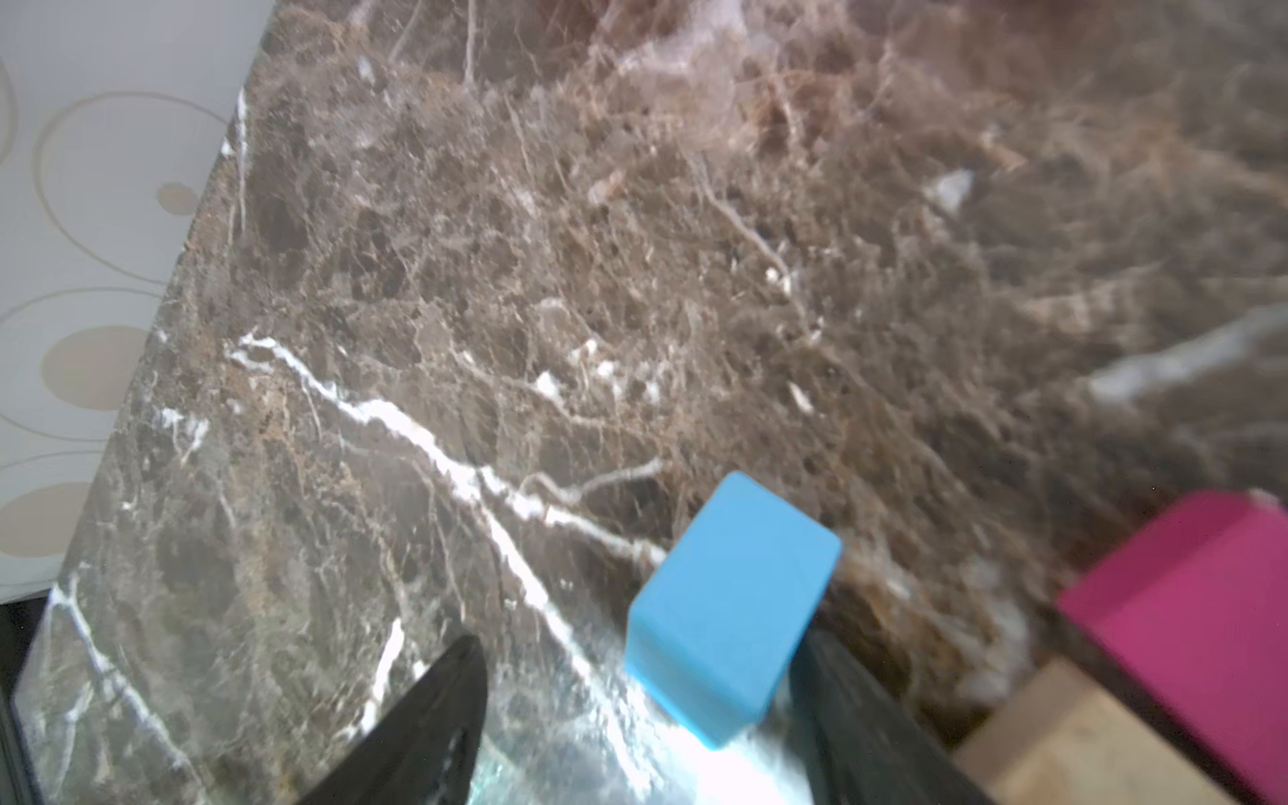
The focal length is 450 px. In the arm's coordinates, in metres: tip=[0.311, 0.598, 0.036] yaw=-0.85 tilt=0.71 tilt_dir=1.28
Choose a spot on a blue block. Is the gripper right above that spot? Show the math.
Blue block: pixel (732, 607)
Going straight down, the gripper lands at: (645, 656)
Gap right in the picture ≈ 0.018 m
Gap up in the picture ≈ 0.012 m
Picture right, in the arm's axes = (cos(yaw), sin(yaw)) = (cos(-0.85), sin(-0.85)) = (0.660, -0.751)
Picture up, in the arm's axes = (-sin(yaw), cos(yaw)) = (0.751, 0.660)
Move = gap right * picture right + gap up * picture up = 0.018 * (0.660, -0.751) + 0.012 * (0.751, 0.660) = (0.021, -0.006) m
New position = tip + move = (0.311, 0.598) + (0.021, -0.006) = (0.332, 0.592) m
Length of the move = sqrt(0.021^2 + (-0.006)^2) = 0.022 m
Lined up (within 0.02 m)? 0.022 >= 0.02, so no
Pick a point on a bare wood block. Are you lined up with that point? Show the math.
Bare wood block: pixel (1087, 745)
Going straight down, the gripper lands at: (645, 656)
Gap right in the picture ≈ 0.072 m
Gap up in the picture ≈ -0.001 m
Picture right, in the arm's axes = (cos(yaw), sin(yaw)) = (cos(-0.85), sin(-0.85)) = (0.660, -0.751)
Picture up, in the arm's axes = (-sin(yaw), cos(yaw)) = (0.751, 0.660)
Move = gap right * picture right + gap up * picture up = 0.072 * (0.660, -0.751) + (-0.001) * (0.751, 0.660) = (0.047, -0.055) m
New position = tip + move = (0.311, 0.598) + (0.047, -0.055) = (0.358, 0.543) m
Length of the move = sqrt(0.047^2 + (-0.055)^2) = 0.072 m
Lined up (within 0.02 m)? 0.072 >= 0.02, so no
